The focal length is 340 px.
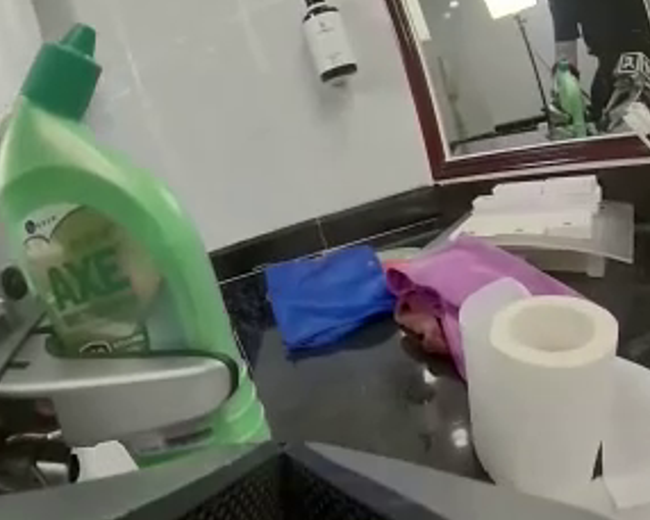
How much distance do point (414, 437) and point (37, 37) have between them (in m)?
0.857

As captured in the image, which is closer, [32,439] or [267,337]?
[32,439]

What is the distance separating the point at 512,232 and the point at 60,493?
476 millimetres

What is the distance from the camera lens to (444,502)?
6.7 cm

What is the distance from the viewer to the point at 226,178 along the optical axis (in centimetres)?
61.1

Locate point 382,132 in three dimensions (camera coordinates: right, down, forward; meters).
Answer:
(0.107, -0.229, 0.600)

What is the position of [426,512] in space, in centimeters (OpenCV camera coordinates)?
(2.3, 5.4, 6.4)

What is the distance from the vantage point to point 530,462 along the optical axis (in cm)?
15.5

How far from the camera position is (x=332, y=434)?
0.874 ft

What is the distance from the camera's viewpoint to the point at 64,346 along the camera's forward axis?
127 millimetres

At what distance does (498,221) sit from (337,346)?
0.942 ft

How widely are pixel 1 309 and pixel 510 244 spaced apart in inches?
18.47

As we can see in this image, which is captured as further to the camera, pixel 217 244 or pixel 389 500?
pixel 217 244

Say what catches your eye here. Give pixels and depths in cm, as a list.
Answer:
- cap (76,62): 11.0 cm

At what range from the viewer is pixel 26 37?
433 mm

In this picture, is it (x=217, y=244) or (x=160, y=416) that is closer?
(x=160, y=416)

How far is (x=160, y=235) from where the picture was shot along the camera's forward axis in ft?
0.422

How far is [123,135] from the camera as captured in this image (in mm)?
574
